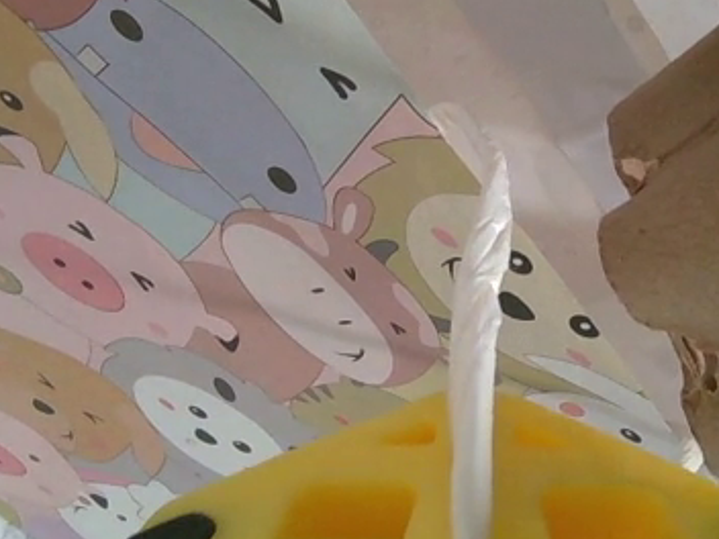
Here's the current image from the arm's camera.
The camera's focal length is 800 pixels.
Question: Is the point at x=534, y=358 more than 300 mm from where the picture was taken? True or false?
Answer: false

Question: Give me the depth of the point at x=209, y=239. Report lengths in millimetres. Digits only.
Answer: 166

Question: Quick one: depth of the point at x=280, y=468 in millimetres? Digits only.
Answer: 76

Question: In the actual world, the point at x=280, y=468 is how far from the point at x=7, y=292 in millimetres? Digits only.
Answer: 159

